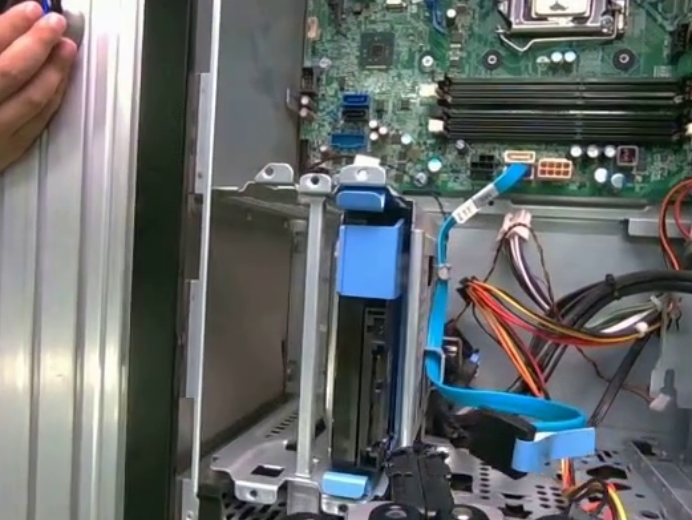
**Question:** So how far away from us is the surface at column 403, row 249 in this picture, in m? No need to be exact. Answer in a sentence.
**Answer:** From where the picture was taken, the surface at column 403, row 249 is about 0.20m away.

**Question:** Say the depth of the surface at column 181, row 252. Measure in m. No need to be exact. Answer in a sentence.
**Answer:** The camera sees the surface at column 181, row 252 at a depth of 0.20m.

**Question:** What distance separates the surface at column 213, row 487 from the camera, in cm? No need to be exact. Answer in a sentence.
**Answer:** Along the camera's viewing axis, the surface at column 213, row 487 is 20cm out.

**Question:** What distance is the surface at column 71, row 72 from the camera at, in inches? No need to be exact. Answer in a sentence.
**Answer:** Measured from the camera, the surface at column 71, row 72 is 16in away.

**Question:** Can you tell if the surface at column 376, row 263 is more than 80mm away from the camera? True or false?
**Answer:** True.

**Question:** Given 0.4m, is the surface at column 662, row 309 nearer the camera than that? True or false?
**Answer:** True.

